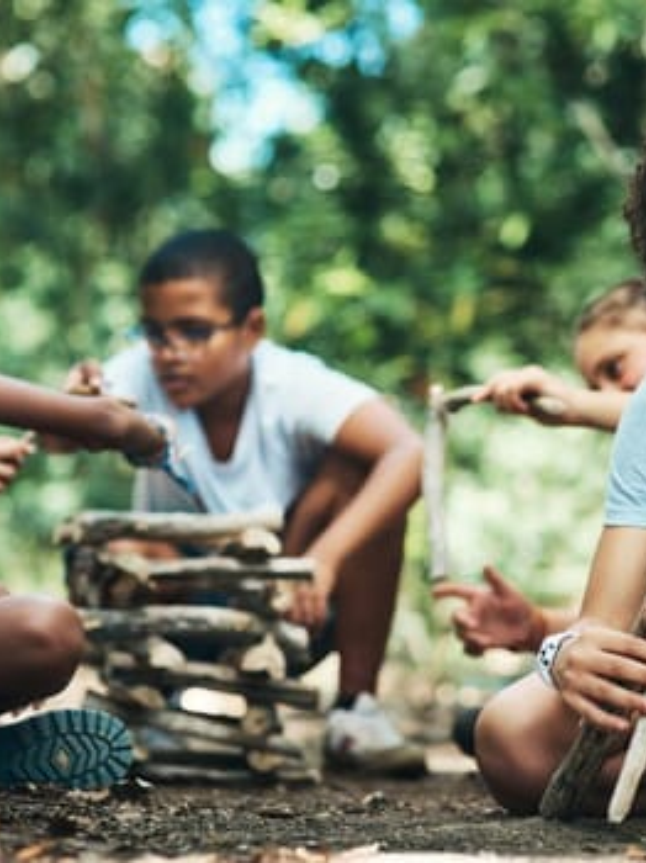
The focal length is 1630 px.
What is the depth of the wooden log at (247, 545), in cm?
386.5
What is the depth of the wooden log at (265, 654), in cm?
392.8
